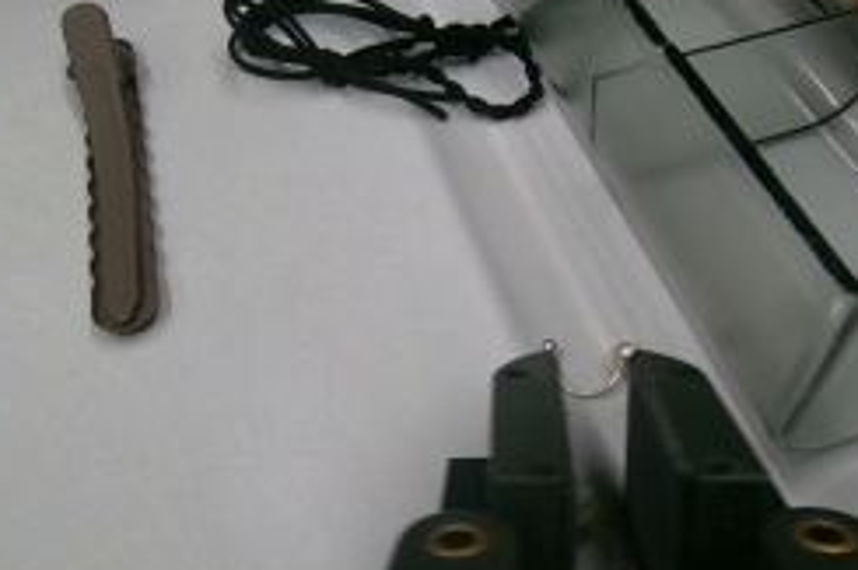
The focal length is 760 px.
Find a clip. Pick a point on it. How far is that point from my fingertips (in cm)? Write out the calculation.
Where the fingertips would meet: at (587, 408), depth: about 11.2 cm
Clip: at (103, 57), depth: about 15.5 cm
Forward = object depth - fingertip depth = 15.5 - 11.2 = 4.3 cm
Right of the fingertips: about -9.6 cm
Down from the fingertips: about -6.9 cm
Straight-line distance = sqrt(forward^2 + right^2 + down^2) = sqrt(4.3^2 + (-9.6)^2 + (-6.9)^2) = 12.6 cm
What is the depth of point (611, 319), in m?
0.128
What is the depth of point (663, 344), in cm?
12.5
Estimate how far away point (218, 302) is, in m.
0.132
